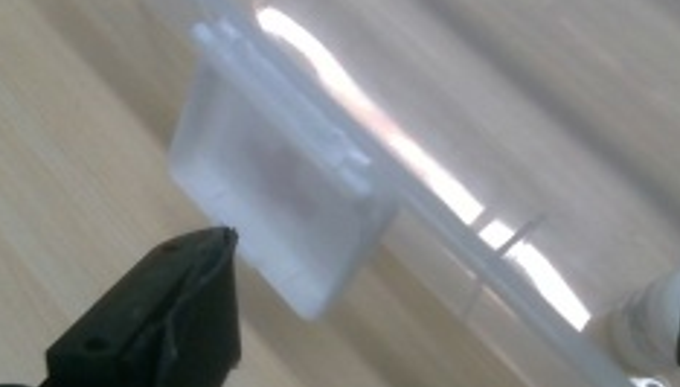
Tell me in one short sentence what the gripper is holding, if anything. The gripper doesn't appear to be holding anything.
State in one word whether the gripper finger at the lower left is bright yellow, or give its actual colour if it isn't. Black
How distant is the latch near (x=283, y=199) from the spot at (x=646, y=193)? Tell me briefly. approx 14.8cm
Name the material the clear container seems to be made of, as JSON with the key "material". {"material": "plastic"}
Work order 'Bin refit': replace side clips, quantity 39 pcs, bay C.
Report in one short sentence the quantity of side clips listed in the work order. The work order lists 39 pcs of side clips.
